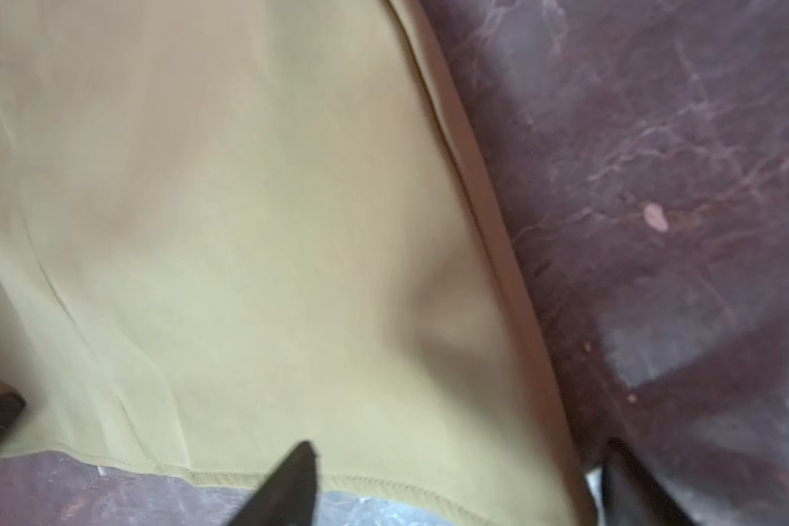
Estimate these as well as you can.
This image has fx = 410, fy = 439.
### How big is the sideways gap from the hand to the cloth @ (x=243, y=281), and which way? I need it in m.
left: 0.067 m

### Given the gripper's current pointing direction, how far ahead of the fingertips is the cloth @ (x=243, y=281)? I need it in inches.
2.1 in

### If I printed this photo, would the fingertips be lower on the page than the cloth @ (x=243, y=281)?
yes

